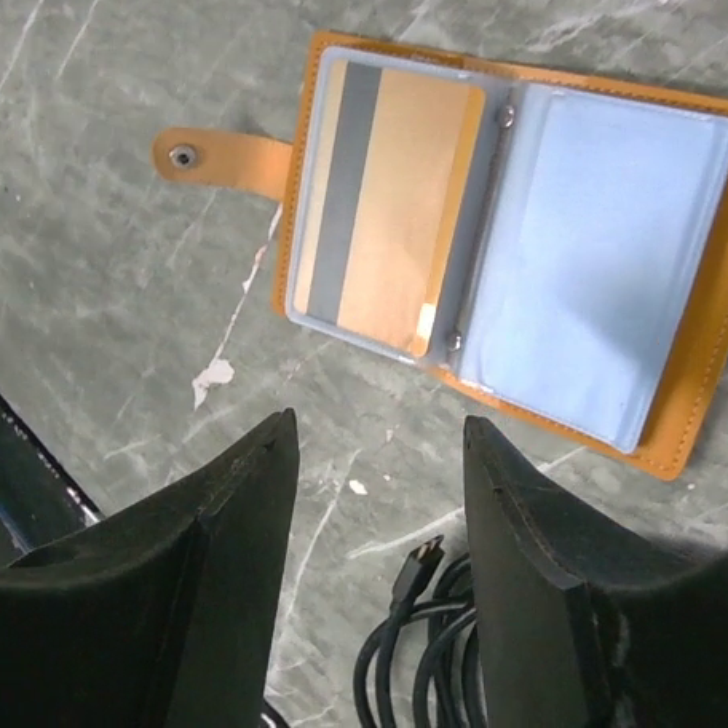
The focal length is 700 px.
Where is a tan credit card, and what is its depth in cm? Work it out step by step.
Pixel: (398, 122)
Opposite edges: (349, 329), (408, 73)
Span in pixels = sqrt((408 - 349)**2 + (329 - 73)**2) = 263 px
True span ~ 8.5 cm
Distance = focal length * true span / span in pixels = 700 * 8.5 / 263 = 22.6 cm
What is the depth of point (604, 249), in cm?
19.2
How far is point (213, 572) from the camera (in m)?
0.08
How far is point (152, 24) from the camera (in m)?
0.28
